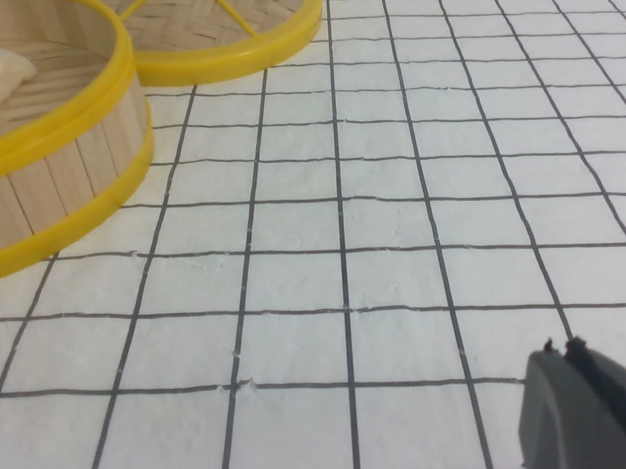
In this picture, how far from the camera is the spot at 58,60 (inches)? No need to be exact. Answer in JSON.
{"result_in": 16}
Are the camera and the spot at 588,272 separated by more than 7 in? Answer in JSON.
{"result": true}
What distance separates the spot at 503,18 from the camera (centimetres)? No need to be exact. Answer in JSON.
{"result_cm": 51}
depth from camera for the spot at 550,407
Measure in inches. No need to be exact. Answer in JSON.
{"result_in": 4}
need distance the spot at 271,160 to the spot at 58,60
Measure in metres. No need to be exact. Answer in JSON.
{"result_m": 0.16}
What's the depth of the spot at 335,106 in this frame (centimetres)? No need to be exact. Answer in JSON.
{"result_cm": 41}
